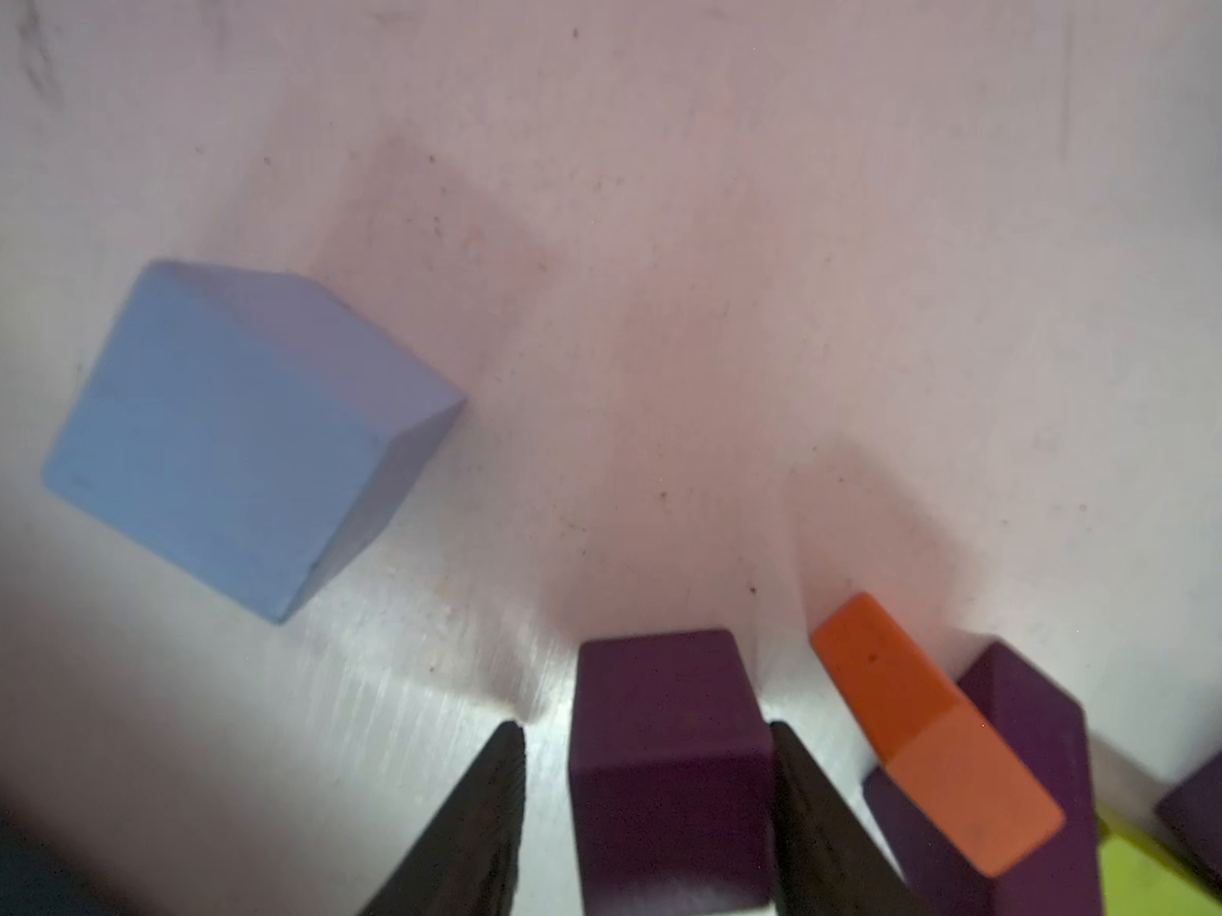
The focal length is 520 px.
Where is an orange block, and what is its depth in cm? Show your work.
Pixel: (933, 728)
Endpoints: (887, 772), (970, 701)
Apparent size = √((970 - 887)² + (772 - 701)²) = 109 px
Real size ≈ 1.5 cm
Depth = focal length · real size / apparent size = 520 · 1.5 / 109 = 7.2 cm
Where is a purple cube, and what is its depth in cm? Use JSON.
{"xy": [668, 777], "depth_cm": 7.5}
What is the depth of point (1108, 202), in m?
0.09
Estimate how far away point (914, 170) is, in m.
0.08
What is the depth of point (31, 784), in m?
0.10
